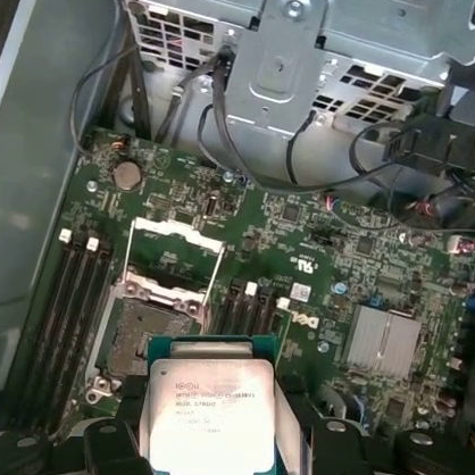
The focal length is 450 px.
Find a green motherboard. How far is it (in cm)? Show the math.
Position in the image: (363, 309)
Edge pixels: (44, 265), (448, 382)
Apparent span = √((448 - 44)² + (382 - 265)²) = 421 px
Physical span ≈ 30.4 cm
Distance = focal length × physical span / apparent span = 450 × 30.4 / 421 = 32.5 cm
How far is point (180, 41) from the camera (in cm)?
30.3
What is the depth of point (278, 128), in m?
0.253
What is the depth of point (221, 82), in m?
0.270
